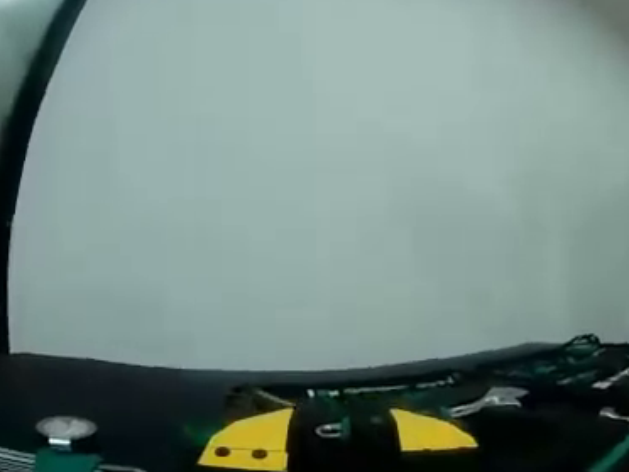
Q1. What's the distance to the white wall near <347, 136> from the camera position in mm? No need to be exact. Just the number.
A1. 713

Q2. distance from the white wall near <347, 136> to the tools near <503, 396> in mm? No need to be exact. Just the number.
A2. 575

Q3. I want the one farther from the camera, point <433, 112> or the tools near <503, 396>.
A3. point <433, 112>

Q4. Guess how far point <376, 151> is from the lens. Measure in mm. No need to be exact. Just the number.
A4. 722

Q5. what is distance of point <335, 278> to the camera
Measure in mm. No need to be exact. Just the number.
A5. 666

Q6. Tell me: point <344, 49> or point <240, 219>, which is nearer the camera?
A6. point <240, 219>

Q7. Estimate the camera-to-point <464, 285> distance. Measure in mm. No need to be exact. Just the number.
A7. 724

